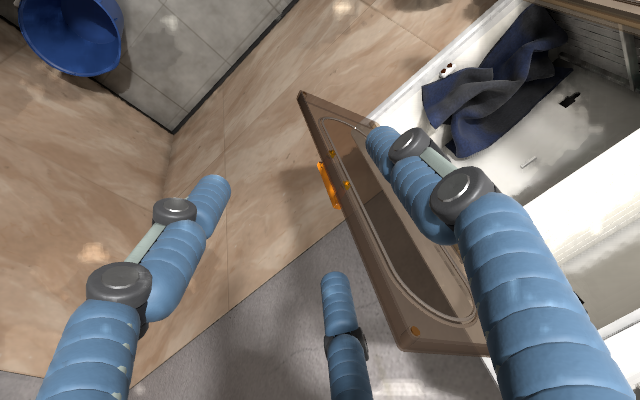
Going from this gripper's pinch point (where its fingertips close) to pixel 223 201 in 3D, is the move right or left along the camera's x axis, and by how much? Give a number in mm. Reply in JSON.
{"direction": "left", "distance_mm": 38}

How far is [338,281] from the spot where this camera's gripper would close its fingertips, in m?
0.040

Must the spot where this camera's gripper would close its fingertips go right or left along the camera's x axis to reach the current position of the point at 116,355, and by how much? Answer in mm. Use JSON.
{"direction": "left", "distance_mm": 39}

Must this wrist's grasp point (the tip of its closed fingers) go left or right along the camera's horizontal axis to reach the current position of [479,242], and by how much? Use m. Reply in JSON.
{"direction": "right", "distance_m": 0.035}

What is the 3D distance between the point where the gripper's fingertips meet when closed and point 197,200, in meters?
0.052

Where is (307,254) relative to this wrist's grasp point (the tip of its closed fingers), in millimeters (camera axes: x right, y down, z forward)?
(-18, 86, 460)

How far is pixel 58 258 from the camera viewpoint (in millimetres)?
872

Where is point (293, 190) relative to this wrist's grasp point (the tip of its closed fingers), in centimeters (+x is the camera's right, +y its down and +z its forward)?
(-5.2, -2.9, 58.9)

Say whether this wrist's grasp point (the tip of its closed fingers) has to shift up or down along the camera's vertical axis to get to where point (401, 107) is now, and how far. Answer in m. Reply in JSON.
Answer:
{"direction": "up", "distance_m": 0.132}

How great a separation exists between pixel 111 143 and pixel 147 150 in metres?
0.156

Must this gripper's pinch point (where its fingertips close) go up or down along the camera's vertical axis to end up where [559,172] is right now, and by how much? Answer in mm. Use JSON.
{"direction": "up", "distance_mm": 40}

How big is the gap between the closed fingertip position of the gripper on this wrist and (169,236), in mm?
68

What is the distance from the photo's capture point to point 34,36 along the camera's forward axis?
3.812ft

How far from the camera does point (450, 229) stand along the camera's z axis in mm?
89

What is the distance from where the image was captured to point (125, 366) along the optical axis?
7.6 centimetres

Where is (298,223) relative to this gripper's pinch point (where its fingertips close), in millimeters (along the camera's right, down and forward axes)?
(-37, 36, 518)

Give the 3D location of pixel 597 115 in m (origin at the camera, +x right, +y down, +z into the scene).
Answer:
(0.315, -0.096, 0.407)

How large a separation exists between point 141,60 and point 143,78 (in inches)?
2.96

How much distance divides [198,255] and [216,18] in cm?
156.3

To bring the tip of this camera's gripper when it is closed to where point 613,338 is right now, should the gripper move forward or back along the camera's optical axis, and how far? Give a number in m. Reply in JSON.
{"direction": "forward", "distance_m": 0.043}
